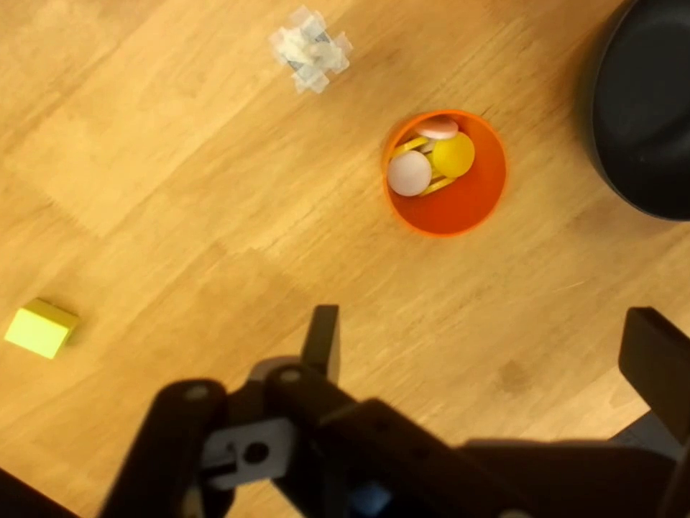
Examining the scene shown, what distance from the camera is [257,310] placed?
1.418 feet

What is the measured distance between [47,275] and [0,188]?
0.228 ft

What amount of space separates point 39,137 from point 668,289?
0.50 m

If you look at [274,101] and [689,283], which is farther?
[689,283]

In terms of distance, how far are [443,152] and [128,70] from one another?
0.707ft

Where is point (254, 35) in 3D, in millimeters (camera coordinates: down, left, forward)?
(-148, 59, 356)

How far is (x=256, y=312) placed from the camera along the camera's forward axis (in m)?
0.43

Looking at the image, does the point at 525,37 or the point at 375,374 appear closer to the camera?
the point at 525,37

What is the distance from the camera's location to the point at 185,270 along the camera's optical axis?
0.41 m

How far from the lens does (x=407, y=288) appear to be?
43.4 cm

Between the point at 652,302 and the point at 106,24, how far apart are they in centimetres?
47.1

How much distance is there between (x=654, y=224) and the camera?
0.42m

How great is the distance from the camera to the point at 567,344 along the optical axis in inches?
18.12

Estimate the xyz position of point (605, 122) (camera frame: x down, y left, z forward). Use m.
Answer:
(-0.102, -0.196, 0.385)

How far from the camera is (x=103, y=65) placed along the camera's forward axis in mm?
359

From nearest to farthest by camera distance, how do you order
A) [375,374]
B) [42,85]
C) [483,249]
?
[42,85] < [483,249] < [375,374]

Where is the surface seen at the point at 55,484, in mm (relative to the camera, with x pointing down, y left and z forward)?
(199, 253, 481)

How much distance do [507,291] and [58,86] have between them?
364 mm

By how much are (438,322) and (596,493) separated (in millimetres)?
368

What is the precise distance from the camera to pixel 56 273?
0.41m

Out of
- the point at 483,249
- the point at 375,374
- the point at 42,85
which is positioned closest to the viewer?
the point at 42,85

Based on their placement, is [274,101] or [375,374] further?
[375,374]

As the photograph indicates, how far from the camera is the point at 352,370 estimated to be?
1.507ft
